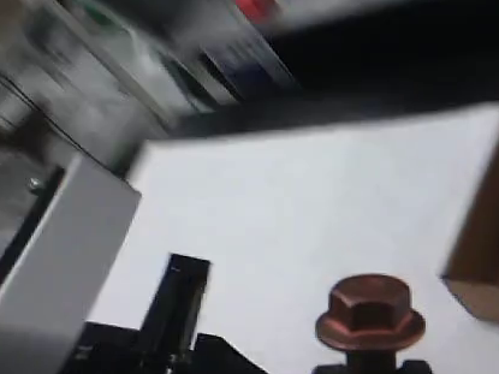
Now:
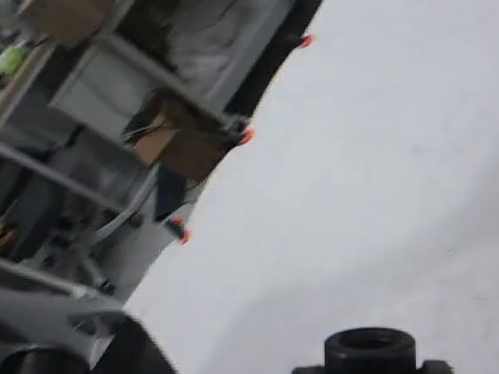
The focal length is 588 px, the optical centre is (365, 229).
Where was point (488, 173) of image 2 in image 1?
out of view
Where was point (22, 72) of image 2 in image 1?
out of view
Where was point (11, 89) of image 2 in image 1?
out of view
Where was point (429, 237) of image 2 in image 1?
out of view
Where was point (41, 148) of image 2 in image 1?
out of view
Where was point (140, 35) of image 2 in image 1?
out of view
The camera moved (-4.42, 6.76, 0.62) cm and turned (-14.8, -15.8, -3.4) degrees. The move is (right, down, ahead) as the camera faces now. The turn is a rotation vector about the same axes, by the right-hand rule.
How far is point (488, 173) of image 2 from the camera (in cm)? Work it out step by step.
In image 1: out of view, so can't triangulate
Depth by eye ≈ 45.1 cm
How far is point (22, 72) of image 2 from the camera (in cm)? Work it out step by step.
In image 1: out of view, so can't triangulate
Depth by eye ≈ 230.3 cm
